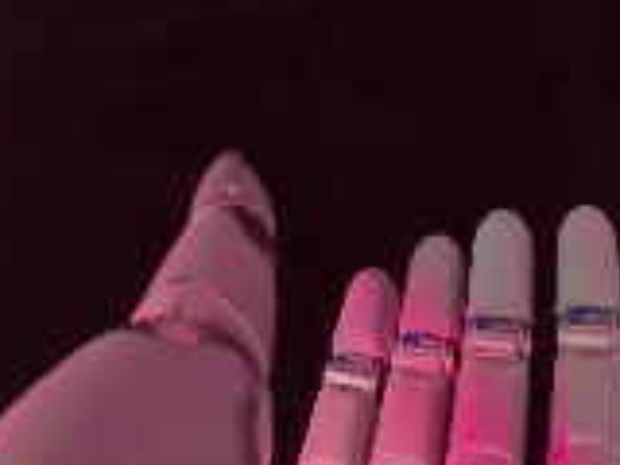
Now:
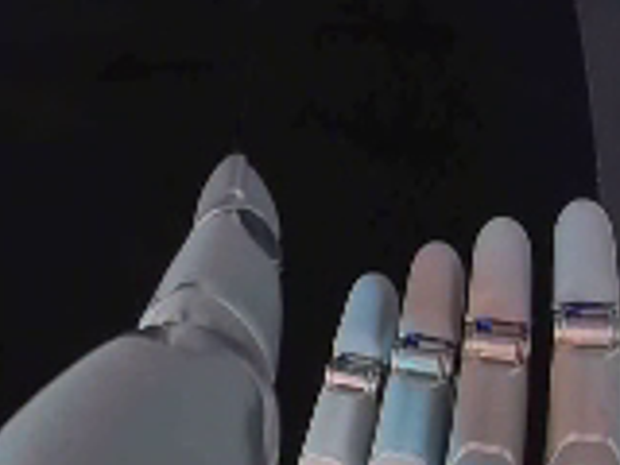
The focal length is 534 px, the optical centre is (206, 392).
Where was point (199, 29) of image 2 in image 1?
[282, 85]
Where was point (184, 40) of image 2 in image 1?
[268, 98]
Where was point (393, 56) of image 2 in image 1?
[480, 100]
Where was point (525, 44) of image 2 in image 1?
[609, 75]
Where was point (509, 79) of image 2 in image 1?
[596, 114]
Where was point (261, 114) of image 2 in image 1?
[353, 171]
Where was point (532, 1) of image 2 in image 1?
[613, 29]
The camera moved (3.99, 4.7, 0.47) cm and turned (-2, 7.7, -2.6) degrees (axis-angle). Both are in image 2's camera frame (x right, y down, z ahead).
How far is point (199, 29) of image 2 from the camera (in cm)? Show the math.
In image 1: (282, 85)
Lens distortion: too large to triangulate
Depth ≈ 70.1 cm
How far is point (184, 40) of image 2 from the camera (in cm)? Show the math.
In image 1: (268, 98)
Lens distortion: too large to triangulate
Depth ≈ 70.4 cm
